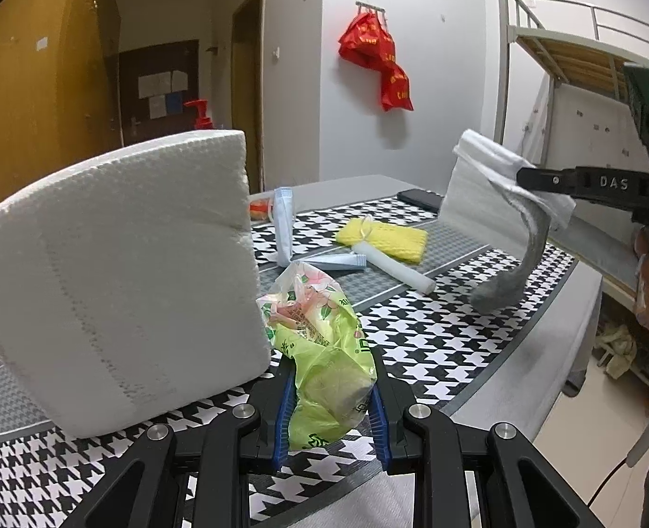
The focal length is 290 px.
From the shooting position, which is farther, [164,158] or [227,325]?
[227,325]

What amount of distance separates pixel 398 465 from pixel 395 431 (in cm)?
1.0

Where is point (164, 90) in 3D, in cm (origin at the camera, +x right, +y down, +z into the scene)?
(-197.4, -218.1, 271.0)

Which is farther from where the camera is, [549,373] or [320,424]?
[549,373]

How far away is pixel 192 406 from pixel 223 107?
3272mm

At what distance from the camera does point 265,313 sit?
120 millimetres

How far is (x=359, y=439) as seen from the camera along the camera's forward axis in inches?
6.07

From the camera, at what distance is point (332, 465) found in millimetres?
139

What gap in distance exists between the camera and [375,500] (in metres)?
0.118

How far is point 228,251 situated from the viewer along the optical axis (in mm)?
141

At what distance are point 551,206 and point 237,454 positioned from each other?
24.8 cm

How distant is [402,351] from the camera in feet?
0.717

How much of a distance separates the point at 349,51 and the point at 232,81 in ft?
5.457

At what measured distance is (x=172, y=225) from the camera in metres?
0.118

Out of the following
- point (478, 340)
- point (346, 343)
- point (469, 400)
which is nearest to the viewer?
point (346, 343)

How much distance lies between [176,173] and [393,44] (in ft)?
5.426

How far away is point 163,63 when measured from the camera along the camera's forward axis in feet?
8.248

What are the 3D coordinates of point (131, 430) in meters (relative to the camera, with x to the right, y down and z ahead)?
(-0.136, 0.113, 0.143)

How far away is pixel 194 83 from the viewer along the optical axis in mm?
2882

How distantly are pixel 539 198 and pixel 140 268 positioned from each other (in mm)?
265

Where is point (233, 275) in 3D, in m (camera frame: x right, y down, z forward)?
(-0.048, 0.006, 0.149)

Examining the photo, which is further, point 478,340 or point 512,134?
point 512,134

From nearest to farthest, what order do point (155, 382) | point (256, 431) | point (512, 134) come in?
point (256, 431) → point (155, 382) → point (512, 134)
